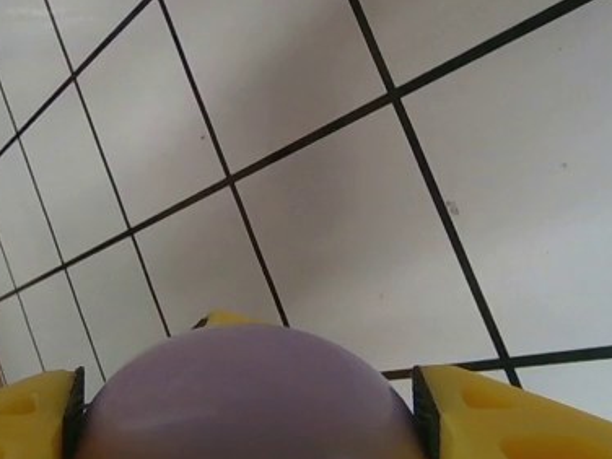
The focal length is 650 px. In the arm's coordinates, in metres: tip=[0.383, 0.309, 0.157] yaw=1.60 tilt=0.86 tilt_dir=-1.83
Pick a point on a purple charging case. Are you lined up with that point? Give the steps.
Purple charging case: pixel (253, 448)
Going straight down, the gripper lands at: (249, 406)
Gap right in the image: about 0.011 m
Gap up in the image: about 0.004 m
Image right, in the arm's axes = (cos(yaw), sin(yaw)) = (cos(1.60), sin(1.60)) = (-0.029, 1.000)
Image up, in the arm's axes = (-sin(yaw), cos(yaw)) = (-1.000, -0.029)
Move = gap right * image right + gap up * image up = 0.011 * (-0.029, 1.000) + 0.004 * (-1.000, -0.029) = (-0.004, 0.011) m
Target = tip + move = (0.383, 0.309) + (-0.004, 0.011) = (0.379, 0.320) m
Length of the move = sqrt((-0.004)^2 + 0.011^2) = 0.012 m
Lined up (within 0.02 m)? 0.012 < 0.02, so yes
